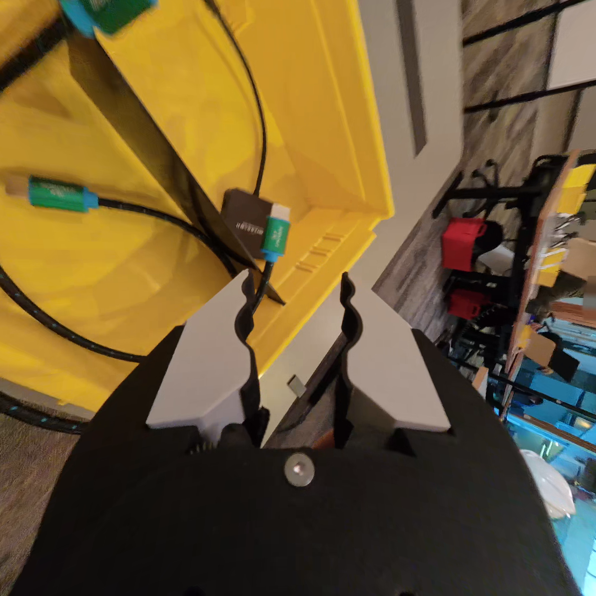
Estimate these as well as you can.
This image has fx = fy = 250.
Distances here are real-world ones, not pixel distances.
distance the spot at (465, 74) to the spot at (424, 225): 1.12 m
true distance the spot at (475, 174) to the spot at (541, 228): 1.17 m
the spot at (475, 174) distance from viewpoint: 2.46 m
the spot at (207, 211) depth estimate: 0.17 m
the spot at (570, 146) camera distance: 4.64 m
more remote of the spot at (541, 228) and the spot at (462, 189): the spot at (462, 189)
